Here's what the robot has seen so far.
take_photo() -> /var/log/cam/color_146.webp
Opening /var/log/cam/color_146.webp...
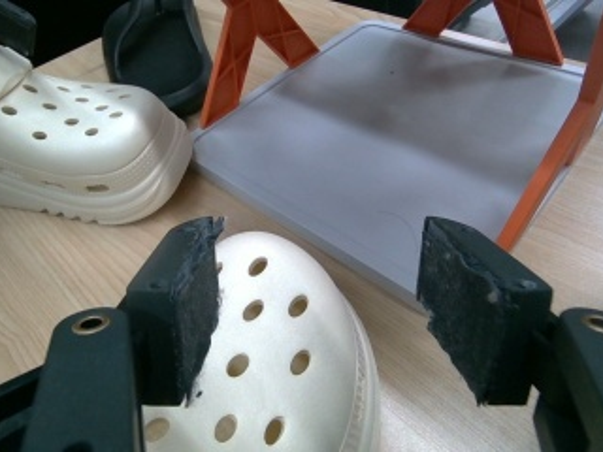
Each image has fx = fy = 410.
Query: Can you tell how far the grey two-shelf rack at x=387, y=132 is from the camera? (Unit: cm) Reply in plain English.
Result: Estimated at 31 cm.
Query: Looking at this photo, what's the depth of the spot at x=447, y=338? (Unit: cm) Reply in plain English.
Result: Estimated at 9 cm.
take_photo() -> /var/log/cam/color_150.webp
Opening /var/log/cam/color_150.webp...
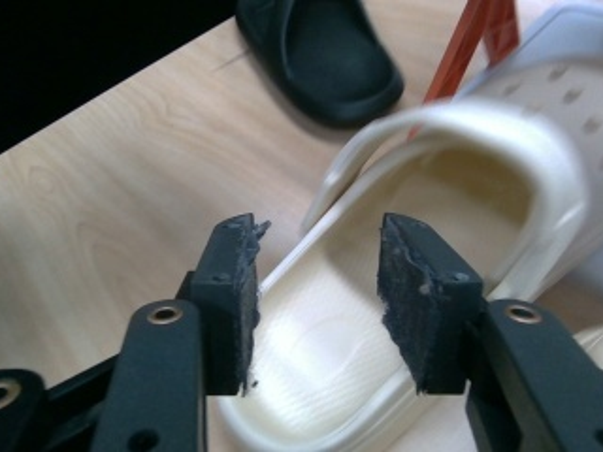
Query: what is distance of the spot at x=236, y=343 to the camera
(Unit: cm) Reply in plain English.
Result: 8 cm from the camera.
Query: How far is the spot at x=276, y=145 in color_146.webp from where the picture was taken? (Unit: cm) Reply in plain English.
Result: It's roughly 31 cm from the lens.
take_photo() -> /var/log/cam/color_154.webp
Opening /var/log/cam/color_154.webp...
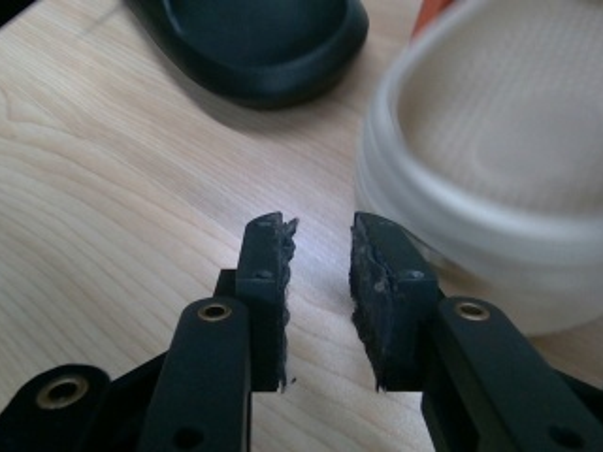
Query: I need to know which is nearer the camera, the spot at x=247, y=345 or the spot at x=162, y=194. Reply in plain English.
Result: The spot at x=247, y=345, by the look of it.
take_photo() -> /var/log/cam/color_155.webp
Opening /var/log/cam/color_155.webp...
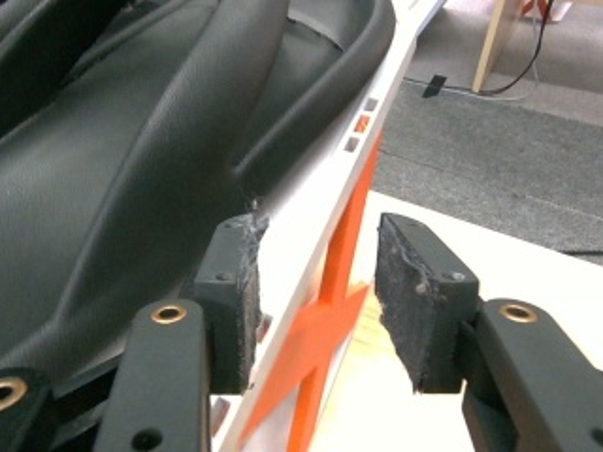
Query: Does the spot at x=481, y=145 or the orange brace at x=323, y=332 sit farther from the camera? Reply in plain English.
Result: It's the spot at x=481, y=145.
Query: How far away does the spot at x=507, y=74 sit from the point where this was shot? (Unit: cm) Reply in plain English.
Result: Around 151 cm.
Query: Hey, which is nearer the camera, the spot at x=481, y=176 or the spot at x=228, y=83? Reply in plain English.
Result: The spot at x=228, y=83 is in front.
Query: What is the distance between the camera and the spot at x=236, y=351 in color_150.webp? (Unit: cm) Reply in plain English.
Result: That's 8 cm.
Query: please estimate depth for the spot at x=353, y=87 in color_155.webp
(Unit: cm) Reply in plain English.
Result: I'd estimate 17 cm.
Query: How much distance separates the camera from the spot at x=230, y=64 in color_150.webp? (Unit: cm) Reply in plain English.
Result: It's 40 cm away.
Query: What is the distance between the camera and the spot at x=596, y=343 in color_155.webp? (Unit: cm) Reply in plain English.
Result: That's 28 cm.
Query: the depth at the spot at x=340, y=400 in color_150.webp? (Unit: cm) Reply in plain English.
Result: Around 20 cm.
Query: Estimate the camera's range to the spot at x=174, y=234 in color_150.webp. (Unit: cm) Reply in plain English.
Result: The camera is 28 cm from the spot at x=174, y=234 in color_150.webp.
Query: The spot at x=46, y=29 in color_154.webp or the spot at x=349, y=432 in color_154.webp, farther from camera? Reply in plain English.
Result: My answer is the spot at x=46, y=29 in color_154.webp.
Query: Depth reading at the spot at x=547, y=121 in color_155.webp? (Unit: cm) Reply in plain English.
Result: 134 cm, roughly.
